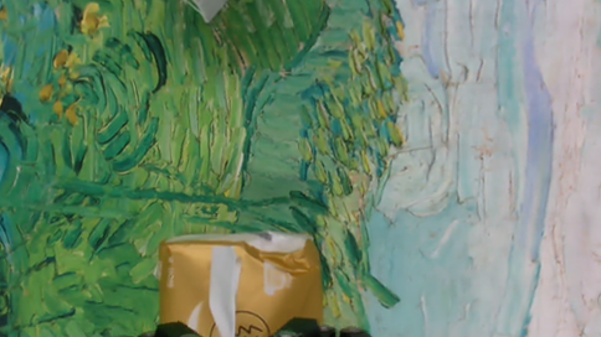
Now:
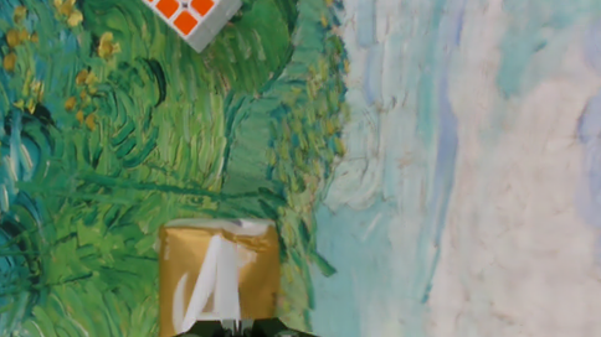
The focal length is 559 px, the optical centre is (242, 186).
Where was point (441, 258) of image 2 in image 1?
[541, 278]
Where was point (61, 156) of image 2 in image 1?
[35, 160]
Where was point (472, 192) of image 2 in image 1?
[578, 188]
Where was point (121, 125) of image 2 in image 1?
[110, 117]
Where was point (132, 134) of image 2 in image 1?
[124, 128]
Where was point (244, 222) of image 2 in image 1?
[273, 235]
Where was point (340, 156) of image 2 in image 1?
[397, 146]
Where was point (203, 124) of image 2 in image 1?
[215, 112]
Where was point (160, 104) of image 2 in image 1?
[160, 89]
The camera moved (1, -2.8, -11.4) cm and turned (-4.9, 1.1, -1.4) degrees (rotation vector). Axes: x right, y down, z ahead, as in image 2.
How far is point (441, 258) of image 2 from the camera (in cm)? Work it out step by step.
In image 1: (541, 278)
Lens distortion: small
Without the rotation = (541, 278) rotated by (4.9, -1.1, 1.4) degrees = (523, 236)
Shift in x = 523 - 441 = 82 px
Pixels from centre = 523 - 242 = 281 px
Depth = (focal length · move right - pixels from centre · move ahead) / shift = (559 · 1 - 281 · (-11.4)) / 82 = (559 - (-3203.4)) / 82 = 3762.4 / 82 = 45.9 cm
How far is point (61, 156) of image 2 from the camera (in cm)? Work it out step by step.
In image 1: (35, 160)
Lens distortion: small
Without the rotation = (35, 160) rotated by (4.9, -1.1, 1.4) degrees = (22, 106)
Shift in y = 106 - 156 = -50 px
Pixels from centre = 106 - 186 = -80 px
Depth = (focal length · move down - pixels from centre · move ahead) / shift = (559 · (-2.8) - (-80) · (-11.4)) / (-50) = (-1565.2 - 912) / (-50) = -2477.2 / (-50) = 49.5 cm
